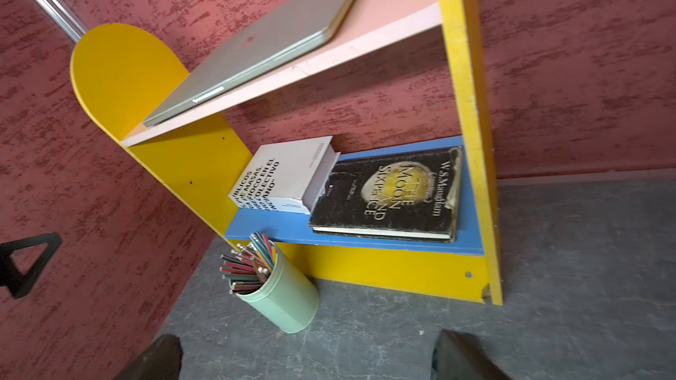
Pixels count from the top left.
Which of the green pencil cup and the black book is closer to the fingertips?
the black book
